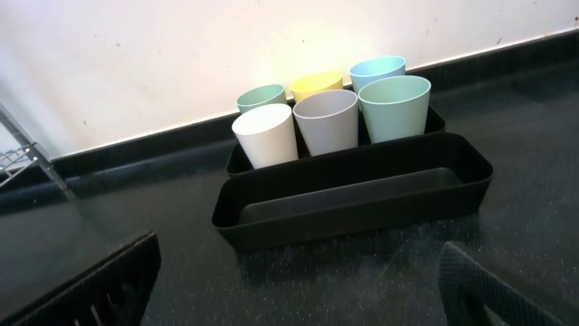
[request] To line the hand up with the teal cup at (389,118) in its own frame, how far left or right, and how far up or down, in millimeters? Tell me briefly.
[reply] The gripper should go 98mm to the right and 22mm down.
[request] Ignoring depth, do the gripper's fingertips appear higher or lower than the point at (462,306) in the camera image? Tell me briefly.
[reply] In the camera image, the gripper's fingertips appear higher than the point at (462,306).
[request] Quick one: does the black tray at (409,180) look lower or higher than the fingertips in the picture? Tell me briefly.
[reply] In the picture, the black tray at (409,180) appears higher than the fingertips.
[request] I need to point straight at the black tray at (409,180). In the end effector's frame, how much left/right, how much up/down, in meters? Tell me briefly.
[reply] Go 0.12m to the right and 0.09m down.
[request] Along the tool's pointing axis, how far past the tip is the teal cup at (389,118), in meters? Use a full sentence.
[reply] The forward offset of the teal cup at (389,118) from the gripper's fingertips along the gripper's pointing direction is 0.24m.
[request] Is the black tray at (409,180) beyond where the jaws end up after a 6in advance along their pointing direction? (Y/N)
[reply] Y
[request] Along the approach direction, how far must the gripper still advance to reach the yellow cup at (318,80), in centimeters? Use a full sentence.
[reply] Depth-wise, along the approach, the yellow cup at (318,80) lies in front of the fingers by 39cm.
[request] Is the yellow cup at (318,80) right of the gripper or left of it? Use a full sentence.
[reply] Relative to the end effector, the yellow cup at (318,80) falls on the right.
